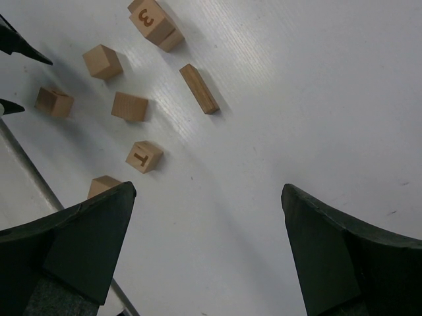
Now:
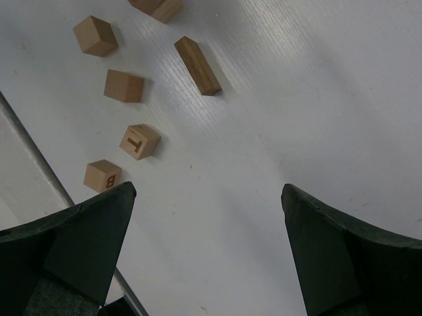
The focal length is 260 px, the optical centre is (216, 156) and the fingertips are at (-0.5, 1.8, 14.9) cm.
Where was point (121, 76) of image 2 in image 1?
[128, 97]
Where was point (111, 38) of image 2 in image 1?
[117, 64]
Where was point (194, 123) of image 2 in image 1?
[194, 139]
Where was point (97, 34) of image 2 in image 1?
[106, 60]
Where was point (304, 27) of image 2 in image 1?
[289, 58]
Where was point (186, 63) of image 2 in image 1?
[190, 86]
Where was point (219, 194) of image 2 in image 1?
[218, 203]
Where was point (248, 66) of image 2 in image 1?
[242, 89]
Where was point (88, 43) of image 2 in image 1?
[97, 67]
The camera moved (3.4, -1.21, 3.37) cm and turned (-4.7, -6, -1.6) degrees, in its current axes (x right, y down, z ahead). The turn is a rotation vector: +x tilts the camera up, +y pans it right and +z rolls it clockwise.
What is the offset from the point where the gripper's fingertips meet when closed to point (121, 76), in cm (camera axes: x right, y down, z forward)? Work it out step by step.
In image 1: (128, 97)
Lens distortion: small
Without the rotation = (128, 97) rotated by (4.7, 6, 1.6) degrees = (158, 74)
Shift in x = 158 - 121 = 37 px
Pixels from centre = 158 - 216 = -58 px
Depth = (focal length * move right - pixels from centre * move ahead) / shift = (260 * 3.4 - (-58) * 3.37) / 37 = (884 - (-195.46)) / 37 = 1079.46 / 37 = 29.2 cm
Right of the camera ~ -10.8 cm
Down from the camera ~ -9.1 cm
From the fingertips = (right, down, depth) - fingertips = (-10.8, -9.1, 29.2) - (-0.5, 1.8, 14.9) = (-10.3, -10.9, 14.3) cm
If I closed now, would that point be between the fingertips? no
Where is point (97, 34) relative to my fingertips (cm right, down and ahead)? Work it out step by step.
In image 1: (106, 60)
Lens distortion: small
Without the rotation = (106, 60) rotated by (4.7, 6, 1.6) degrees = (137, 36)
Shift in x = 137 - 97 = 40 px
Pixels from centre = 137 - 216 = -79 px
Depth = (focal length * move right - pixels from centre * move ahead) / shift = (260 * 3.4 - (-79) * 3.37) / 40 = (884 - (-266.23)) / 40 = 1150.23 / 40 = 28.8 cm
Right of the camera ~ -13.4 cm
Down from the camera ~ -13.7 cm
From the fingertips = (right, down, depth) - fingertips = (-13.4, -13.7, 28.8) - (-0.5, 1.8, 14.9) = (-12.9, -15.5, 13.9) cm
If I closed now, would that point be between the fingertips? no
